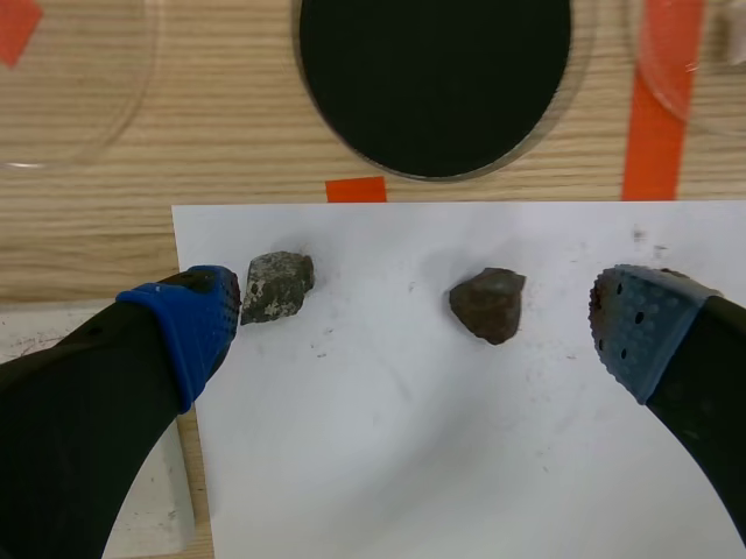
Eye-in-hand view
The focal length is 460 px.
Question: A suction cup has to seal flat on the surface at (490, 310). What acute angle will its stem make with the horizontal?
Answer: around 52 degrees

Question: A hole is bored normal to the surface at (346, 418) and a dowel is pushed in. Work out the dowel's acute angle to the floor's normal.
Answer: around 0 degrees

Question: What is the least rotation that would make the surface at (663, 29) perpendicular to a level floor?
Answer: around 90 degrees

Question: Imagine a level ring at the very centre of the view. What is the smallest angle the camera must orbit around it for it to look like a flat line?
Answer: around 76 degrees

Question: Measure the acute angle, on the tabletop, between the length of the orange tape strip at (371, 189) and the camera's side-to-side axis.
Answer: around 0 degrees

